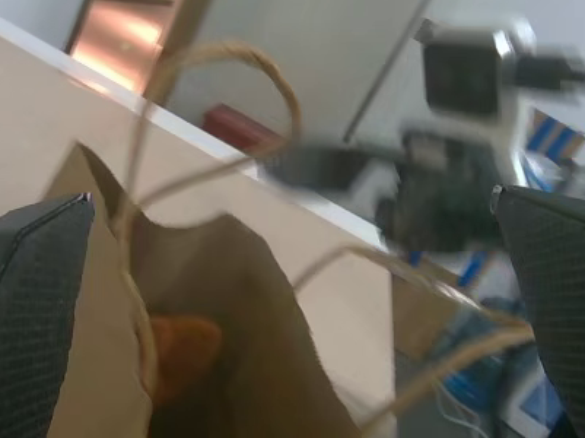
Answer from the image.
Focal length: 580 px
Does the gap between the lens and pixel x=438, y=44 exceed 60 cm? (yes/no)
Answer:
no
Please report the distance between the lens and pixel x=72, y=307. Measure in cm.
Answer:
It's roughly 9 cm from the lens.
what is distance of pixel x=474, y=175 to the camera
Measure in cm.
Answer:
27 cm, roughly.
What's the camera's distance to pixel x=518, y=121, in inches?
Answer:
It's roughly 11 in from the lens.
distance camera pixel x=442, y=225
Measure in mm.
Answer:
Estimated at 279 mm.
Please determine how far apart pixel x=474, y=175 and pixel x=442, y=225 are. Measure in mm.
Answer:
roughly 27 mm
